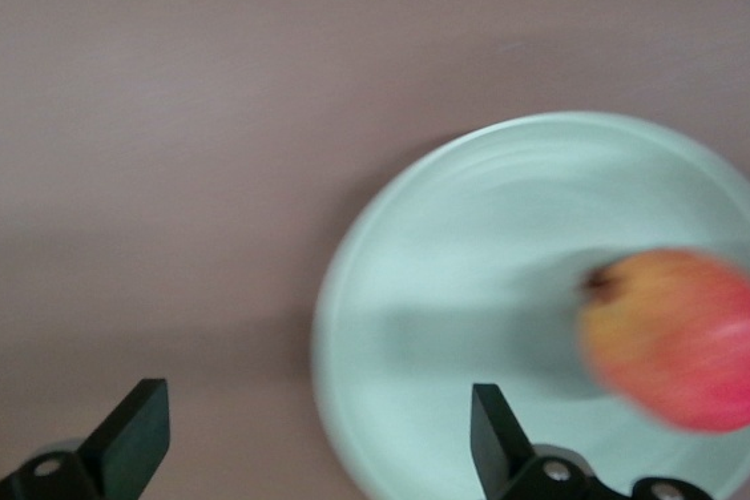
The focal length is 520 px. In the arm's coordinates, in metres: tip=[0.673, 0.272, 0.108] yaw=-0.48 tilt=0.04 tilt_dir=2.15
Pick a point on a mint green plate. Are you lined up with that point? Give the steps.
Mint green plate: at (462, 283)
Going straight down, the gripper lands at: (342, 309)
Gap right in the image ≈ 0.061 m
Gap up in the image ≈ 0.009 m
Image right, in the arm's axes = (cos(yaw), sin(yaw)) = (cos(-0.48), sin(-0.48)) = (0.887, -0.462)
Image up, in the arm's axes = (-sin(yaw), cos(yaw)) = (0.462, 0.887)
Move = gap right · image right + gap up · image up = 0.061 · (0.887, -0.462) + 0.009 · (0.462, 0.887) = (0.058, -0.020) m
Goal = tip + move = (0.673, 0.272) + (0.058, -0.020) = (0.731, 0.252) m
Distance to move = √(0.058² + (-0.020)²) = 0.061 m
Lined up (within 0.02 m)? 0.061 ≥ 0.02, so no
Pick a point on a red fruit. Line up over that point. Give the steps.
Red fruit: at (677, 339)
Going straight down, the gripper lands at: (342, 309)
Gap right in the image ≈ 0.135 m
Gap up in the image ≈ 0.003 m
Image right, in the arm's axes = (cos(yaw), sin(yaw)) = (cos(-0.48), sin(-0.48)) = (0.887, -0.462)
Image up, in the arm's axes = (-sin(yaw), cos(yaw)) = (0.462, 0.887)
Move = gap right · image right + gap up · image up = 0.135 · (0.887, -0.462) + 0.003 · (0.462, 0.887) = (0.121, -0.060) m
Goal = tip + move = (0.673, 0.272) + (0.121, -0.060) = (0.794, 0.212) m
Distance to move = √(0.121² + (-0.060)²) = 0.135 m
Lined up to begin with (within 0.02 m)? 0.135 ≥ 0.02, so no
